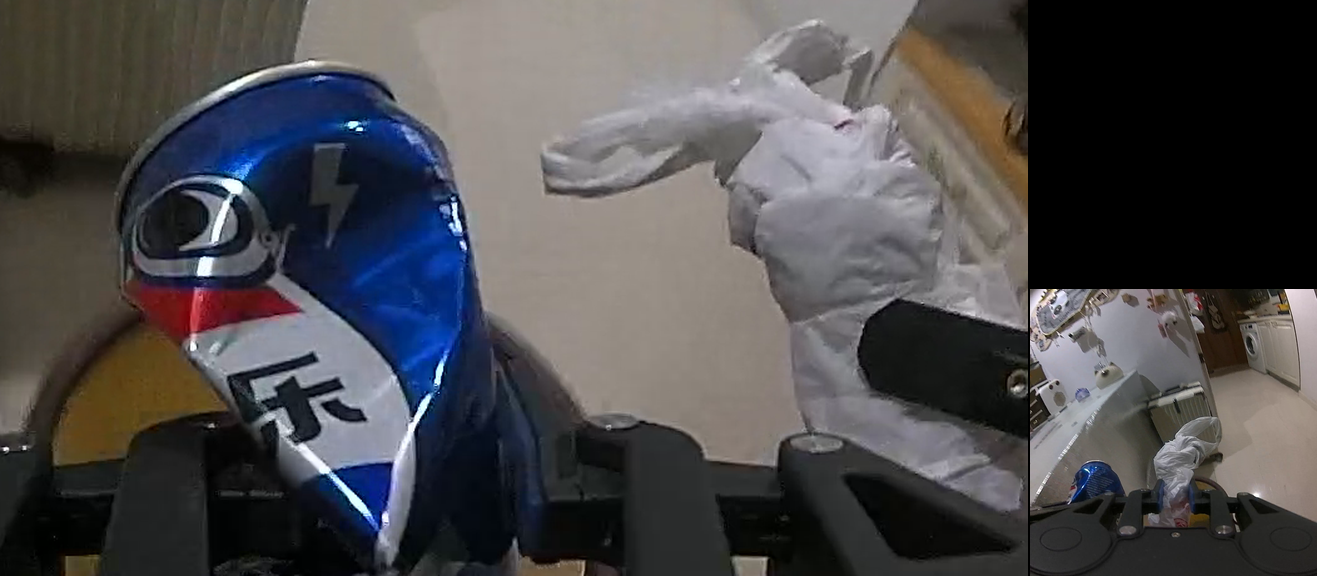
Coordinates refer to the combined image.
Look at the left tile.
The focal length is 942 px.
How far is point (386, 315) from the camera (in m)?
0.11
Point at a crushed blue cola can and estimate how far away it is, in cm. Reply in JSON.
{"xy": [314, 290], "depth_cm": 11.4}
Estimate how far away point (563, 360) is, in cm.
110.8
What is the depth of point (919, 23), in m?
1.53
